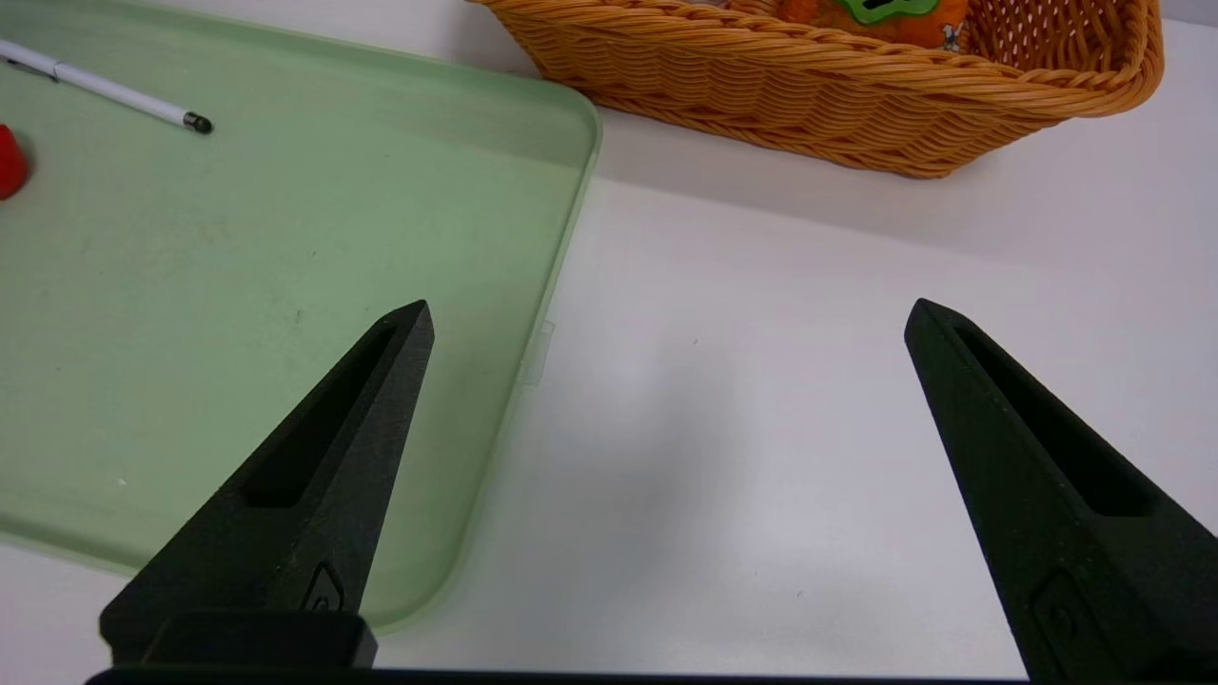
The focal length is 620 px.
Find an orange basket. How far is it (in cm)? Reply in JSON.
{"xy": [869, 103], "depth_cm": 26.2}
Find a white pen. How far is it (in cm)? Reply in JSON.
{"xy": [65, 74], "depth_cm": 32.3}
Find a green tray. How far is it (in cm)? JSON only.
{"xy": [209, 255], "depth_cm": 28.6}
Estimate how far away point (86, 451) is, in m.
0.247
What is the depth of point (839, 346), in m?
0.276
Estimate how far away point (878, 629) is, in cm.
22.8
